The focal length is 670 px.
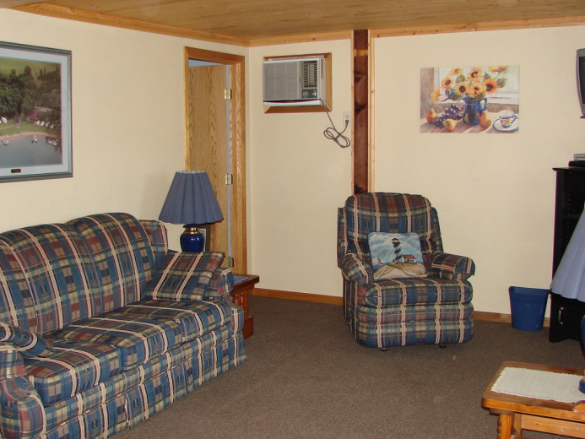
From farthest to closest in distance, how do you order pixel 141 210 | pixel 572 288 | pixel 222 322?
pixel 141 210
pixel 222 322
pixel 572 288

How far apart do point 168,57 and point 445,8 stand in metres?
2.00

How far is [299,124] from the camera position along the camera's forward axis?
5.72 metres

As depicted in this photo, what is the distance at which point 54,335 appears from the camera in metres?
3.42

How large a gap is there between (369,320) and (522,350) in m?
1.08

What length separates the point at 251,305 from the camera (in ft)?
18.7

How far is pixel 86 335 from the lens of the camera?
338 centimetres

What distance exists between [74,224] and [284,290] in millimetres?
2392

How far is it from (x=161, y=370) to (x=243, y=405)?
49 cm

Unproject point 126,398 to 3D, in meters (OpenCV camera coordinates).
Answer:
(-0.81, 0.88, 3.28)

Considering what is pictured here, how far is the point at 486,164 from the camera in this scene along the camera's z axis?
5.17 m

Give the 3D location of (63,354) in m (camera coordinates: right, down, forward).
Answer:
(-1.05, 0.62, 3.08)

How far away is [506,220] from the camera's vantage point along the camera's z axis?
16.9 ft

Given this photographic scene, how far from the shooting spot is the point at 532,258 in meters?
5.12

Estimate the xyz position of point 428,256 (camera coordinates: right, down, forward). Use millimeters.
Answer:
(998, 270, 4939)

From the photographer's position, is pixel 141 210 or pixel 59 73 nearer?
pixel 59 73

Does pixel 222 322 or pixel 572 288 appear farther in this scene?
pixel 222 322

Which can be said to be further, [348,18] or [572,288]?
[348,18]

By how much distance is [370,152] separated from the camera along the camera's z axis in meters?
5.50

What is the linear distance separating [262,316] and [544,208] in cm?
231

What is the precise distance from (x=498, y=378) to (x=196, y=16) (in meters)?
3.00

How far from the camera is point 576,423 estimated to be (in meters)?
2.78

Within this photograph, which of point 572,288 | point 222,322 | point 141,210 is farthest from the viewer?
point 141,210
